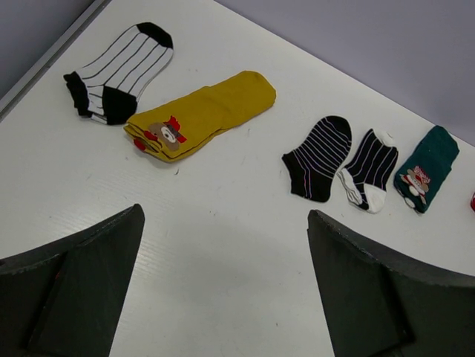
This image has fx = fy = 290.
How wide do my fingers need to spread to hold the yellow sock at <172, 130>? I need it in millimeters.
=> about 82 mm
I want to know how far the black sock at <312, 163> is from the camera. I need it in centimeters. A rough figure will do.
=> about 50 cm
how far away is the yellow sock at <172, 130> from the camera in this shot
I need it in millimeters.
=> about 421 mm
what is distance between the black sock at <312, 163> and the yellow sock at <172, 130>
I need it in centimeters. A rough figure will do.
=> about 24 cm
